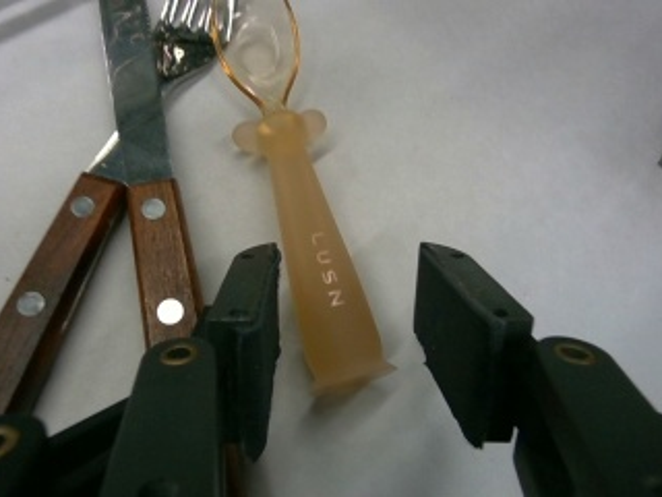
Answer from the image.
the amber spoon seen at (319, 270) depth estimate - 10.5 centimetres.
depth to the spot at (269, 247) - 11.3 centimetres.
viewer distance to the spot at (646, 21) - 18.4 centimetres.
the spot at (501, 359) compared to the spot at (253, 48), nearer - The spot at (501, 359).
